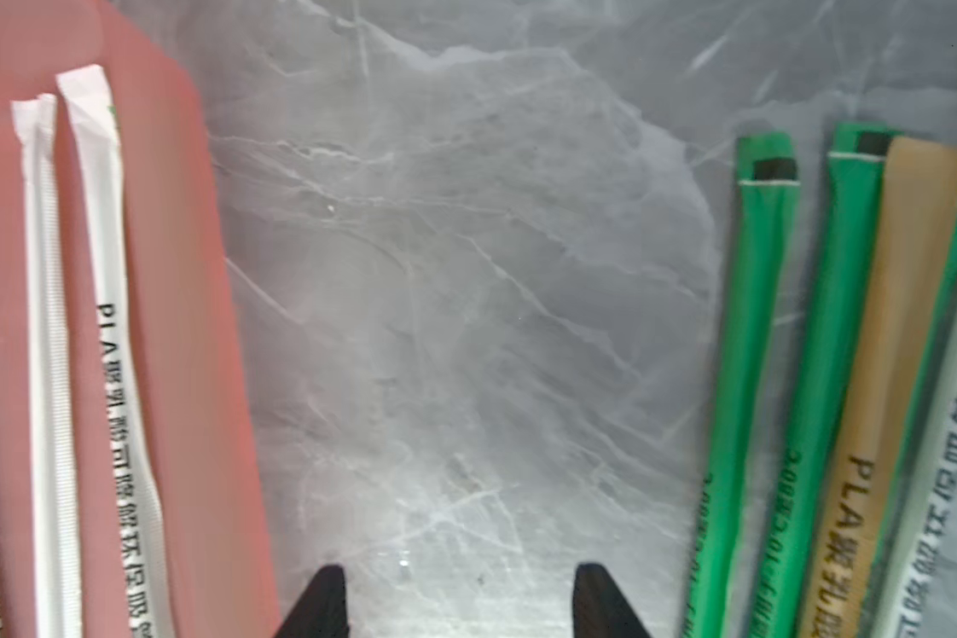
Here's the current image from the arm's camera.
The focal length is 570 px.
<question>For this frame, decide whether the end effector is aligned with the green straw at (764, 169) to within 4 centimetres.</question>
<answer>no</answer>
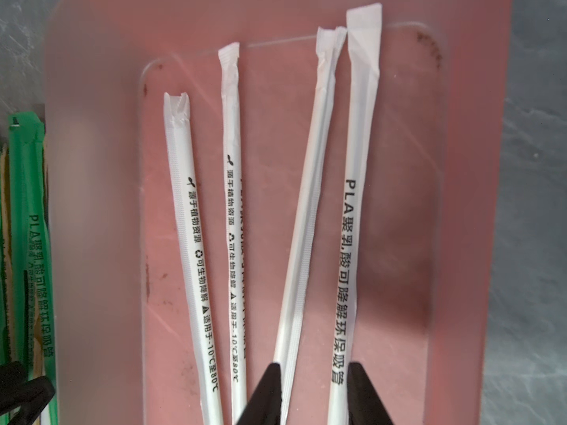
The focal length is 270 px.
<question>For this frame, decide whether the end effector is aligned with the white straw at (176, 103) to within 5 centimetres.</question>
<answer>no</answer>
